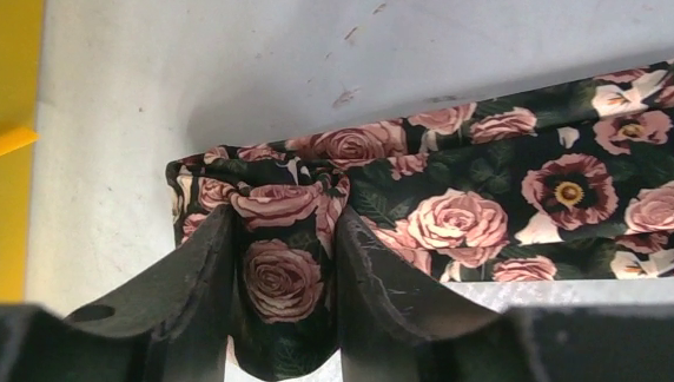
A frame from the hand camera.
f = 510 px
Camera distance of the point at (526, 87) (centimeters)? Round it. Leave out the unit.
15

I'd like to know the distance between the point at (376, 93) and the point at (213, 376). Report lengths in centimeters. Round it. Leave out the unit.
9

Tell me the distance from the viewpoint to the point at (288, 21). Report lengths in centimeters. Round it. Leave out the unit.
15

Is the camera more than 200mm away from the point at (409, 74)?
No.

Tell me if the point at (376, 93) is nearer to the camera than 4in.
No.

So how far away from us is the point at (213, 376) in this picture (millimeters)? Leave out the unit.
112

